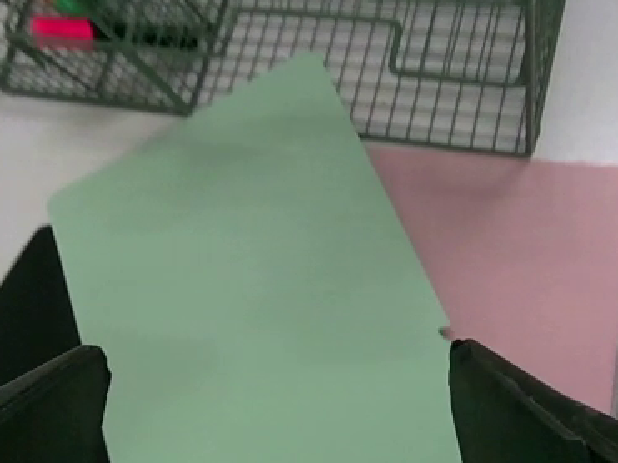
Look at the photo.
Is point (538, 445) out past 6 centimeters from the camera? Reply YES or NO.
YES
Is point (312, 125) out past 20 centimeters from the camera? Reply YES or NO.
YES
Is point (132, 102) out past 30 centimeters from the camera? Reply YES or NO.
YES
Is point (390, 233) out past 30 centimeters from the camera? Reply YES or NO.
YES
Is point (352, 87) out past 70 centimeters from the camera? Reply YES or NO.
NO
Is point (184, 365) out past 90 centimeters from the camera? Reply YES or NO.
NO
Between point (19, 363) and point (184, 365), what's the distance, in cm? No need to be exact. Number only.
12
